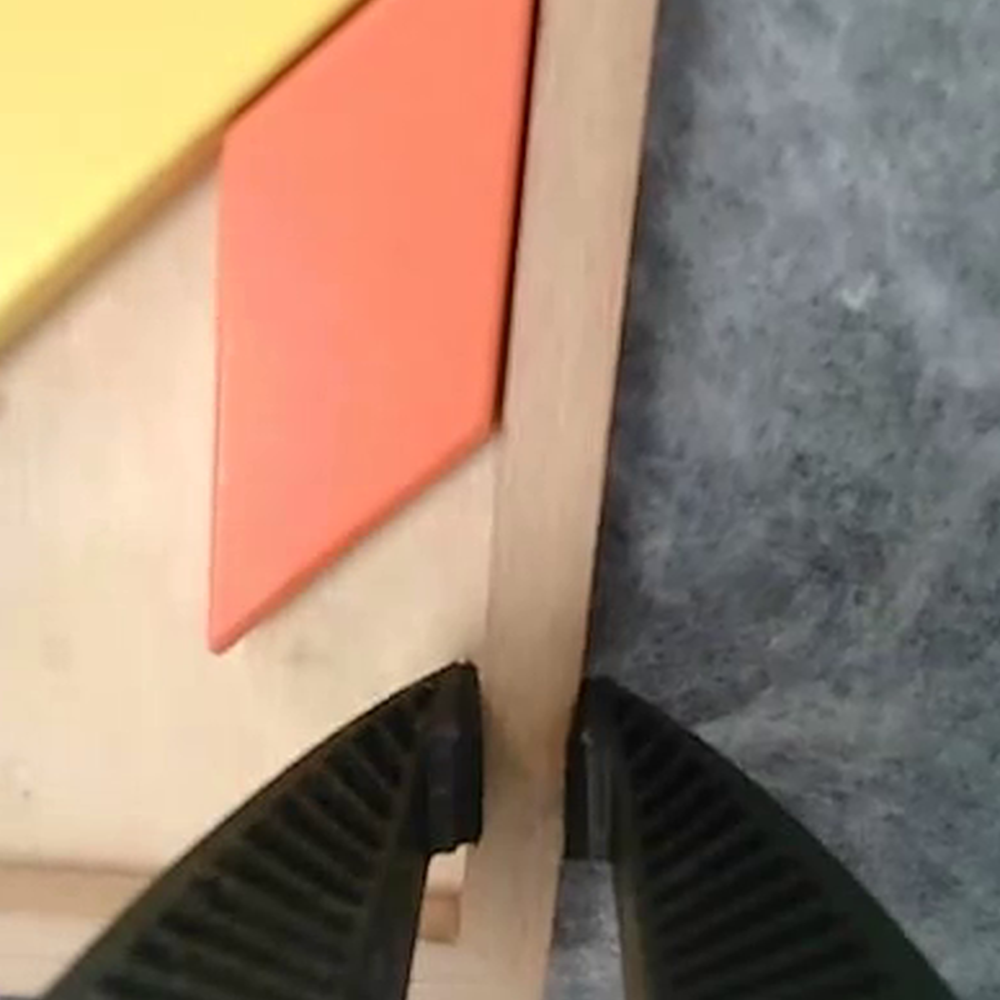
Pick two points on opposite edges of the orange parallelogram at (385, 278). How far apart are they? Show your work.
Real span ≈ 2.7 cm
Endpoints: (220, 263), (507, 290)
Span in pixels = √((507 − 220)² + (290 − 263)²) = 288 px
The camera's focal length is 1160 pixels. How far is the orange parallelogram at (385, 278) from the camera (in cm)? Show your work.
Distance = focal length × real span ÷ span in pixels = 1160 × 2.7 ÷ 288 = 10.9 cm
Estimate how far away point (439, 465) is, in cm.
11.5
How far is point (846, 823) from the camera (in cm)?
13.2
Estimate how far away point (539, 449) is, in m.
0.115
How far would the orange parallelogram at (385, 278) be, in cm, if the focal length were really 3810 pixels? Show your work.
Distance = focal length × real span ÷ span in pixels = 3810 × 2.7 ÷ 288 = 35.7 cm
